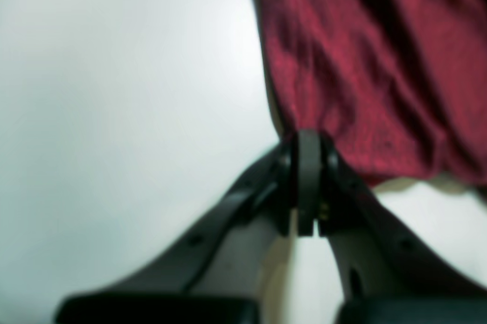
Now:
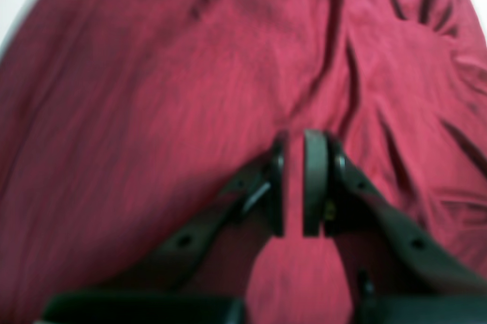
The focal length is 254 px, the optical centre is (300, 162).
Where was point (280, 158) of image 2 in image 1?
on the gripper
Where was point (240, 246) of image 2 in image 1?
on the gripper
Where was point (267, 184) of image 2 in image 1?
on the gripper
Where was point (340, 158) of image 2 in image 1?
on the gripper
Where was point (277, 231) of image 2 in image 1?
on the gripper
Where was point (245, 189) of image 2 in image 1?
on the gripper
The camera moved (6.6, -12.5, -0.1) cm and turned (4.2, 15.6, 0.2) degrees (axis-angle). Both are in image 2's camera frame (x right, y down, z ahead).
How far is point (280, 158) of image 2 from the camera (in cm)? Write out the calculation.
In image 1: it moves with the camera, so can't triangulate
Depth by eye ≈ 9.6 cm
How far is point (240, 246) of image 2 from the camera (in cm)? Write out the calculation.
In image 1: it moves with the camera, so can't triangulate
Depth by eye ≈ 7.8 cm
